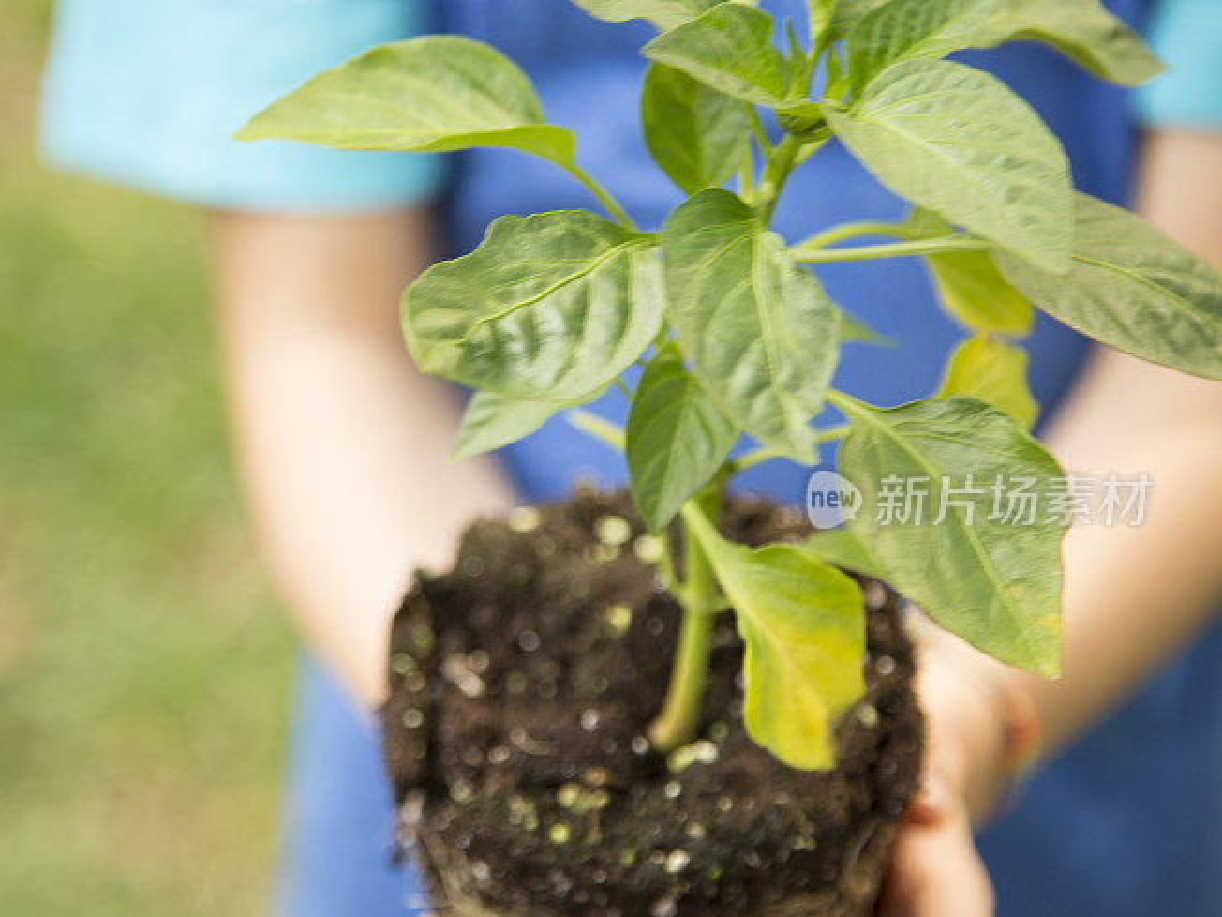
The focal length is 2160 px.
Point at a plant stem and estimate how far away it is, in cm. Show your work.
Pixel: (690, 638)
Edges: (673, 749), (711, 490)
Size in pixels = √((711 - 673)² + (749 - 490)²) = 262 px
Physical size ≈ 5.3 cm
Depth = focal length × physical size / size in pixels = 2160 × 5.3 / 262 = 43.7 cm
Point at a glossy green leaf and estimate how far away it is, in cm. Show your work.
Pixel: (415, 104)
Edges: (238, 134), (538, 104)
Size in pixels = √((538 - 238)² + (134 - 104)²) = 301 px
Physical size ≈ 5.2 cm
Depth = focal length × physical size / size in pixels = 2160 × 5.2 / 301 = 37.3 cm
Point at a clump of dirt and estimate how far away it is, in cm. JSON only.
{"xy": [595, 784], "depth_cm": 44.9}
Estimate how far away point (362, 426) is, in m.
0.593
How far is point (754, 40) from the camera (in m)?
0.355
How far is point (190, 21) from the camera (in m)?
0.572
